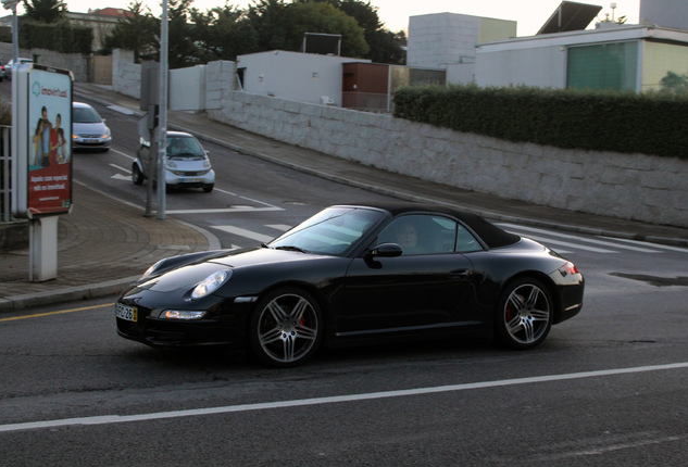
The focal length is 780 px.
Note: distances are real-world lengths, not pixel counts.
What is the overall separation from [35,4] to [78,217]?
6351 cm

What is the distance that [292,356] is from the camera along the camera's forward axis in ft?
21.0

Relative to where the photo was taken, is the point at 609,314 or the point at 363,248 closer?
the point at 363,248

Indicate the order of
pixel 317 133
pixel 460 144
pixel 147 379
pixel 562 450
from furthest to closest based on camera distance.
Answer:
pixel 317 133 → pixel 460 144 → pixel 147 379 → pixel 562 450

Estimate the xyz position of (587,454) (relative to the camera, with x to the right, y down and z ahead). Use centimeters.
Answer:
(145, 132, 465)

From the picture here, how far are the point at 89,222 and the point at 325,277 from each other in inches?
443

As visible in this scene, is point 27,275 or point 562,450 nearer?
point 562,450

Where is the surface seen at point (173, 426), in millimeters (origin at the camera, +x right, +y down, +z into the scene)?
(-1078, 1218, 4933)

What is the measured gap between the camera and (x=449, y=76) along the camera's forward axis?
52.4 metres

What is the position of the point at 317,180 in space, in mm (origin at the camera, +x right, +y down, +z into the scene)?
(-955, -1930, 28593)

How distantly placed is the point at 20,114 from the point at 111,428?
20.6 ft

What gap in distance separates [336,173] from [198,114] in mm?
16677

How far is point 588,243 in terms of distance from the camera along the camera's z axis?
59.4ft

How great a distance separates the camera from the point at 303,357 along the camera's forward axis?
6.45m

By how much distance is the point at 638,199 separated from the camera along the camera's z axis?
2285 cm

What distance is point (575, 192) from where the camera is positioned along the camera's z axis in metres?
24.5

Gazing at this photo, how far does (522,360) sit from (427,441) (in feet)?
8.49

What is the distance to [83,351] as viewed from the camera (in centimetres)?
694

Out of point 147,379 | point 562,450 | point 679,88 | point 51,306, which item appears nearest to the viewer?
point 562,450

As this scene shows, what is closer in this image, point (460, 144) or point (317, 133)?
point (460, 144)

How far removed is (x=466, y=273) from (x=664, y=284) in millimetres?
6497

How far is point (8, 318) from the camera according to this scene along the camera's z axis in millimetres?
8568

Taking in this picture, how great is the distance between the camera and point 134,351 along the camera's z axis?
22.8ft
